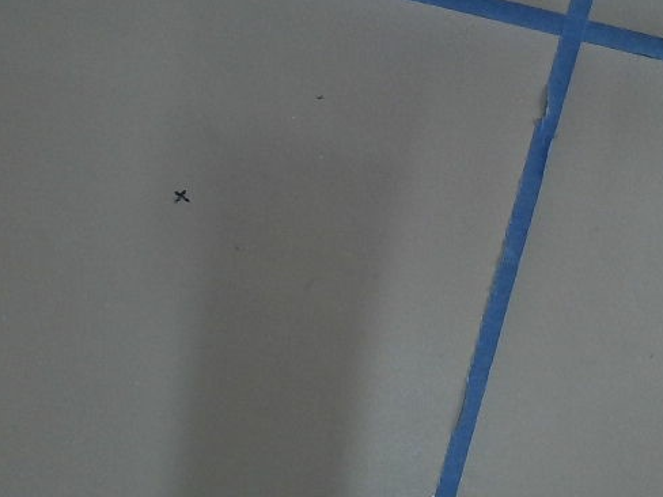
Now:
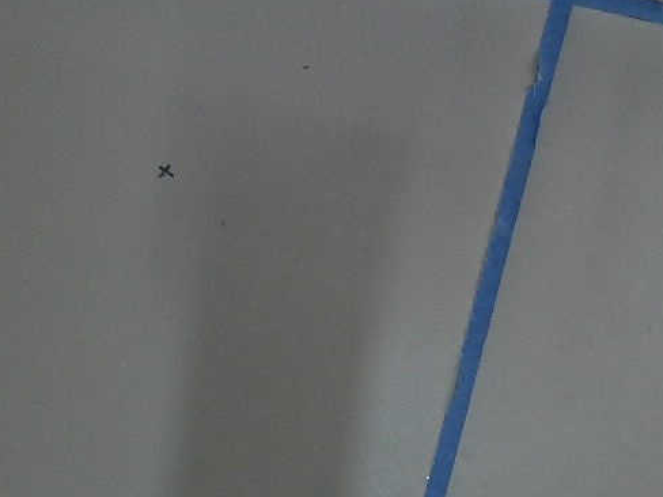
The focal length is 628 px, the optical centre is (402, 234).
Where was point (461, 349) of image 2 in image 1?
[467, 374]
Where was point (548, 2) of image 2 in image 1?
[557, 38]
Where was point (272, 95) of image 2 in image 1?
[286, 124]
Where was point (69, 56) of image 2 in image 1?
[88, 82]
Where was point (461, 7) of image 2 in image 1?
[472, 42]
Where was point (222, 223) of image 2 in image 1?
[235, 248]
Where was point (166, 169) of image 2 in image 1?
[182, 194]
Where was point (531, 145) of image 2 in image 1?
[539, 177]
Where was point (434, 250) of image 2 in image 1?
[442, 277]
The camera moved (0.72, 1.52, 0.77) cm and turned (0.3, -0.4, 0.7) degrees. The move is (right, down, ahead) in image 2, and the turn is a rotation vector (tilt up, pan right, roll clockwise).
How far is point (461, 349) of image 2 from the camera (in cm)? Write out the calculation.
In image 1: (467, 374)
Lens distortion: small
Without the rotation = (467, 374) rotated by (-0.3, 0.4, -0.7) degrees = (473, 377)
Parallax in y = 377 - 349 = 28 px
Pixels from centre = 377 - 234 = 143 px
Depth = (focal length · move down - pixels from centre · move ahead) / parallax = (628 · 1.52 - 143 · 0.77) / 28 = (954.56 - 110.11) / 28 = 844.45 / 28 = 30.2 cm
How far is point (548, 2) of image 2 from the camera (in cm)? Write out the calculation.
In image 1: (557, 38)
Lens distortion: small
Without the rotation = (557, 38) rotated by (-0.3, 0.4, -0.7) degrees = (559, 39)
Parallax in y = 39 - 2 = 37 px
Pixels from centre = 39 - 234 = -195 px
Depth = (focal length · move down - pixels from centre · move ahead) / parallax = (628 · 1.52 - (-195) · 0.77) / 37 = (954.56 - (-150.15)) / 37 = 1104.71 / 37 = 29.9 cm
